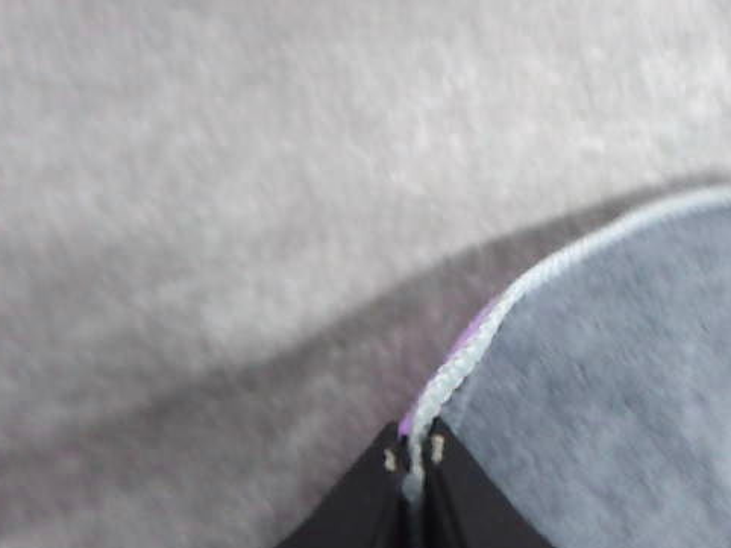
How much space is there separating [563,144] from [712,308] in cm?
7.1

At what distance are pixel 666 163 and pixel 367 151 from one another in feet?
0.353

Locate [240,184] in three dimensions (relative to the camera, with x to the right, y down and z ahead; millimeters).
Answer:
(-25, -18, 138)

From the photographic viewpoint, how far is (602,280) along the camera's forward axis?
18.4 cm

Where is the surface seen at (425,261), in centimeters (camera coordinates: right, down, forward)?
(1.4, -0.3, 15.7)

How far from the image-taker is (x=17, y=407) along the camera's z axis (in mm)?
114

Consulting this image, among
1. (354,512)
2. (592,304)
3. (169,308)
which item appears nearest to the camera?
(354,512)

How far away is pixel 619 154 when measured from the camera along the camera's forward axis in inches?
7.80

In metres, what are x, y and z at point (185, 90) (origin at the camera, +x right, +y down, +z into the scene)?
(-0.034, -0.035, 0.136)

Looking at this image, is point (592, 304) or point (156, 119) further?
point (592, 304)

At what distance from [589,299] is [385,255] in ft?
0.205

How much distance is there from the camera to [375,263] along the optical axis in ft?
0.493

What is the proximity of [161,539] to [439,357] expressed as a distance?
6.7cm

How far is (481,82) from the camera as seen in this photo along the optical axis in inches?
6.90

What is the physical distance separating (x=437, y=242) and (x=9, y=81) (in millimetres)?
89

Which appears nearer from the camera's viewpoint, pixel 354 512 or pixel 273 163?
pixel 354 512

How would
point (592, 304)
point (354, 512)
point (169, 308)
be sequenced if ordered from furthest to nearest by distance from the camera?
point (592, 304), point (169, 308), point (354, 512)

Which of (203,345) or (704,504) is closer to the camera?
(203,345)

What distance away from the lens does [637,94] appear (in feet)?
0.680

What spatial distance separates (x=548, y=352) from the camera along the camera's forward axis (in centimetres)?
16.9

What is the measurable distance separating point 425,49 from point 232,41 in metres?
0.049

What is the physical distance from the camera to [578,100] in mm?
193

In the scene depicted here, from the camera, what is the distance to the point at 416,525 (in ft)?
0.358
